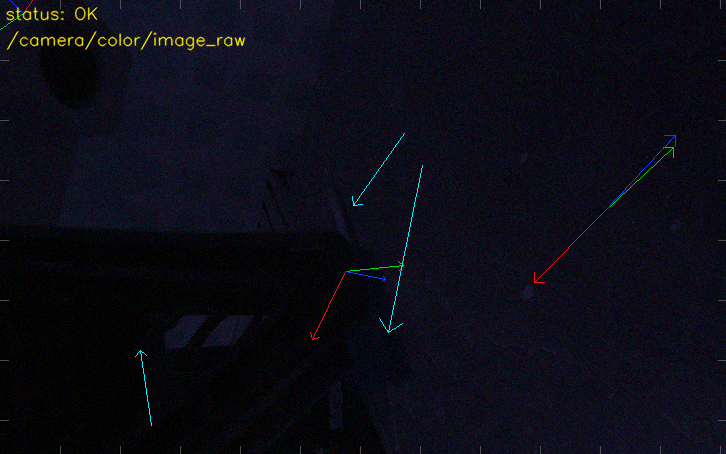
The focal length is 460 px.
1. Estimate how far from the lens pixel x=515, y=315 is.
around 21.3 centimeters
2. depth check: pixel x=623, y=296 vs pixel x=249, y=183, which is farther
pixel x=249, y=183
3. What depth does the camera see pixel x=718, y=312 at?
around 13.4 centimeters
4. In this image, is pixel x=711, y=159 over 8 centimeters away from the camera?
yes
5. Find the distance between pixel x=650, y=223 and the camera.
around 15.7 centimeters
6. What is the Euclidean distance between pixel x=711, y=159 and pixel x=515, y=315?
around 10.3 centimeters
